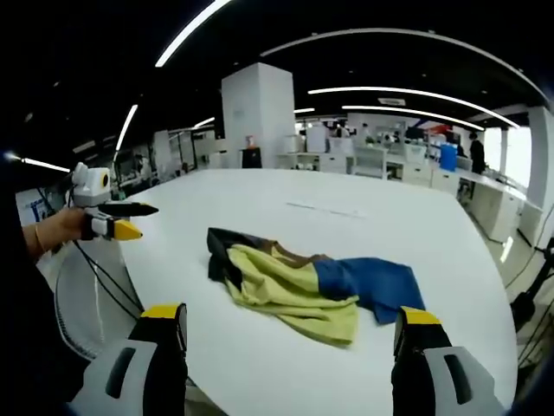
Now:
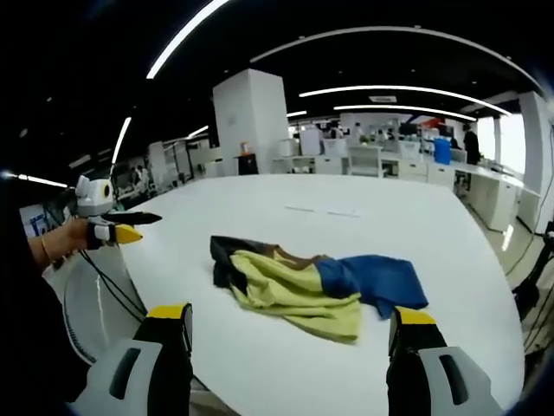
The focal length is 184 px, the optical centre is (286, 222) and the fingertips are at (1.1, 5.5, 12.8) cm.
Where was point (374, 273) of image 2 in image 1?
[373, 276]
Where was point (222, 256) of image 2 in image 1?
[219, 250]
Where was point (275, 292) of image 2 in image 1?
[271, 290]
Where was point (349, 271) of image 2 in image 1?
[348, 273]
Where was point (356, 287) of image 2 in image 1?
[354, 289]
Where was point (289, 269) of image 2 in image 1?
[286, 266]
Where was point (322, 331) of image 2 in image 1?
[316, 333]
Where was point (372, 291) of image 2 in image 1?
[370, 295]
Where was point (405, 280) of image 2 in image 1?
[404, 285]
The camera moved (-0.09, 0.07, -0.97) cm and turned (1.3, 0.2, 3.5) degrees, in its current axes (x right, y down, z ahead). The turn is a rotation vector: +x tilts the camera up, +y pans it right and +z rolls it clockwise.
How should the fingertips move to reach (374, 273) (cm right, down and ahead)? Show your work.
Same point in image 1: (373, 276)
Lens distortion: too large to triangulate
Depth ≈ 29.4 cm
Right of the camera ≈ 15.7 cm
Down from the camera ≈ 9.1 cm
Offset = (right, down, depth) − fingertips = (15.7, 9.1, 29.4) − (1.1, 5.5, 12.8) = (14.6, 3.6, 16.6) cm
Would the fingertips close on that exact spot? no
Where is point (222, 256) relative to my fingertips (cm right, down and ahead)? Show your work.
Same point in image 1: (219, 250)
Lens distortion: small
Without the rotation = (219, 250) rotated by (-1.3, -0.2, -3.5) degrees = (220, 258)
Parallax in x = 220 − 222 = -2 px, too small to triangulate
Depth ≈ 35.3 cm
Right of the camera ≈ -13.0 cm
Down from the camera ≈ 6.9 cm
Offset = (right, down, depth) − fingertips = (-13.0, 6.9, 35.3) − (1.1, 5.5, 12.8) = (-14.1, 1.4, 22.5) cm
Would the fingertips close on that exact spot? no
